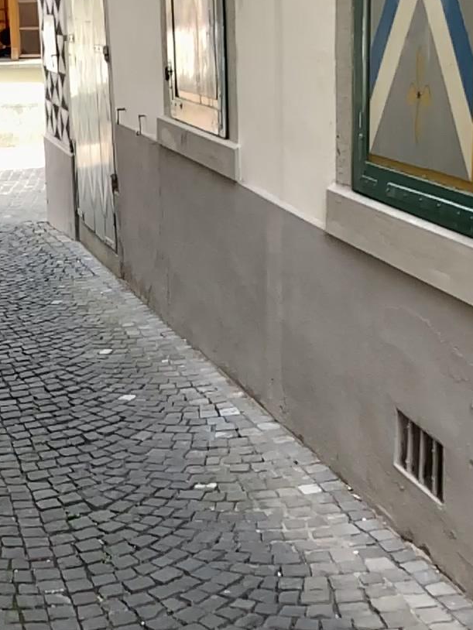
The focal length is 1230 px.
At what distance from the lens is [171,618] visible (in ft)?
11.0

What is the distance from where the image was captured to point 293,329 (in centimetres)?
465

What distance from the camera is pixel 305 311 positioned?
4.51 metres

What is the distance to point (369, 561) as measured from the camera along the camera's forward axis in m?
3.67

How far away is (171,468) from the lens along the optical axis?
176 inches

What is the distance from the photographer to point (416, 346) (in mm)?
3625

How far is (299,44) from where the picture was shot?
14.3ft

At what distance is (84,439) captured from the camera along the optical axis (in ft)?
15.7

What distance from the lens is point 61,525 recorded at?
397 cm
